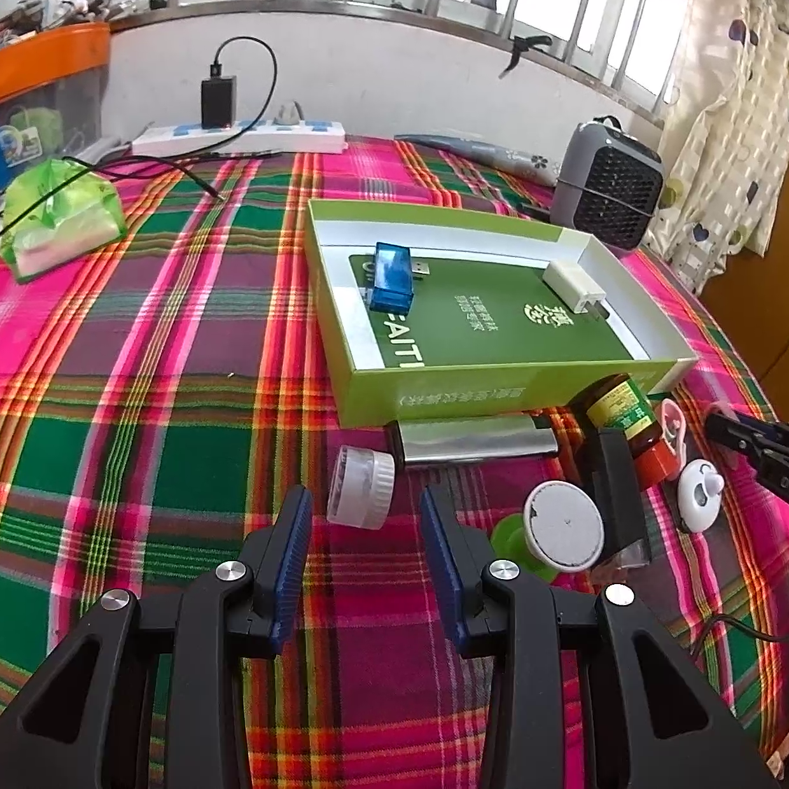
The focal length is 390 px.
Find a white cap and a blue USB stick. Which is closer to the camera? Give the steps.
White cap: pixel (361, 488), depth ≈ 12.0 cm
Blue USB stick: pixel (393, 267), depth ≈ 21.4 cm
Depths: 12.0 < 21.4
Closer to the camera: white cap
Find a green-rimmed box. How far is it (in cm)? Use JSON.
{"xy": [485, 342], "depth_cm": 20.7}
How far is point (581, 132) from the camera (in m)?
0.261
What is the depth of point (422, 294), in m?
0.226
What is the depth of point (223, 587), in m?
0.071
